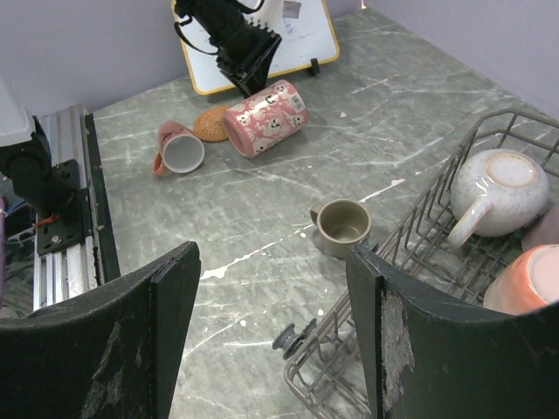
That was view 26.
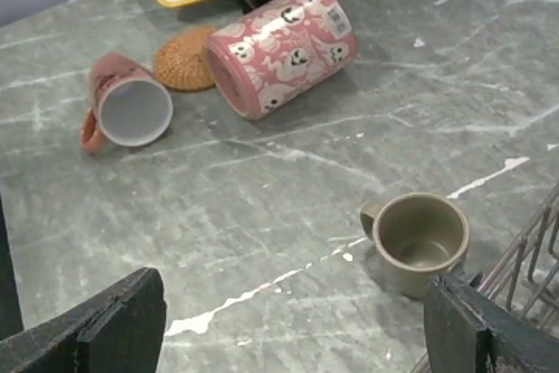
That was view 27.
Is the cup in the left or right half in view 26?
left
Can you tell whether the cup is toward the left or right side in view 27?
left
